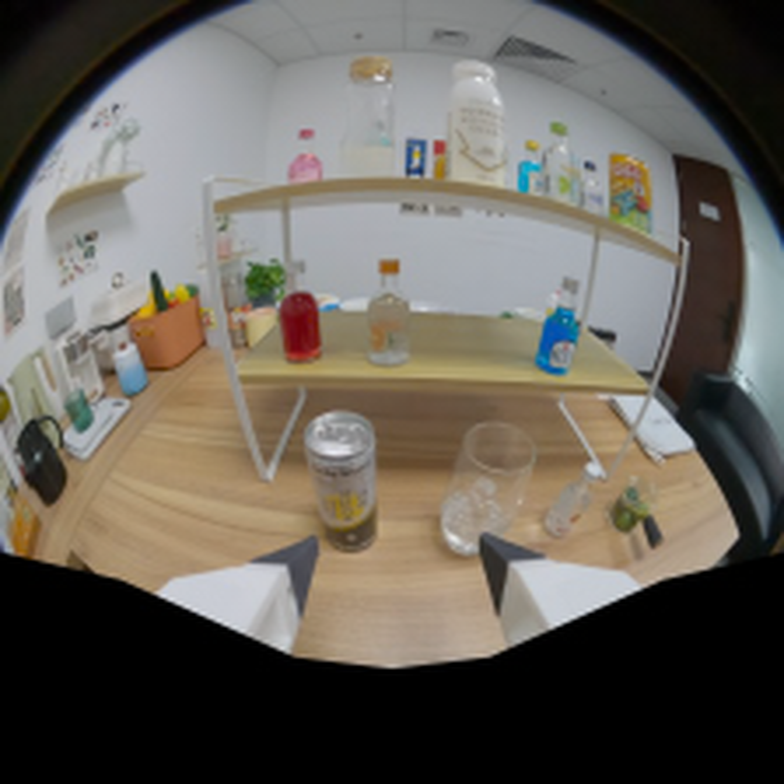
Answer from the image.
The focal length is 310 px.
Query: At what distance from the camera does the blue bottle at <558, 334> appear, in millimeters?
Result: About 263 mm
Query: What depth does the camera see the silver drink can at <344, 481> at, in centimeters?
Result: About 22.1 cm
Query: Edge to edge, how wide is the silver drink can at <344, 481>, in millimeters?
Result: About 47 mm
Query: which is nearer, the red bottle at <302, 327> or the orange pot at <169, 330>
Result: The red bottle
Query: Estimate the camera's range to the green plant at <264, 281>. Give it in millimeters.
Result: About 1291 mm
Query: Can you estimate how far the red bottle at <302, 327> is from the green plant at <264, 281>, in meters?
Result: About 1.239 m
